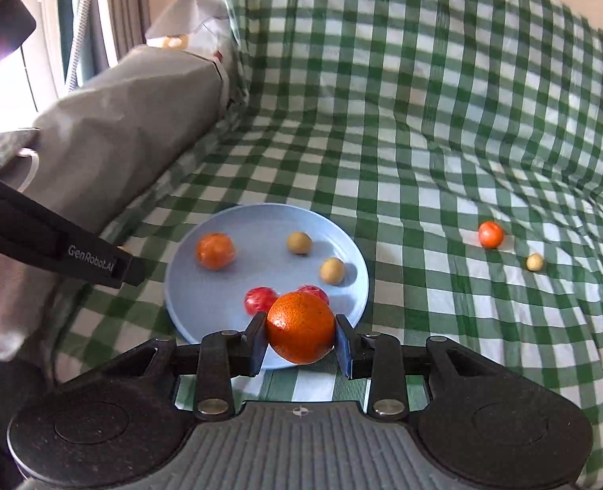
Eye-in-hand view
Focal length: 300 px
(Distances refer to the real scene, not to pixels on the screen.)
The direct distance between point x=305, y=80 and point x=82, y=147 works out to 43 cm.
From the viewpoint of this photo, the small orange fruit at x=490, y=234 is 34 cm away.
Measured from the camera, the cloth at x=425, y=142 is 50 cm away.
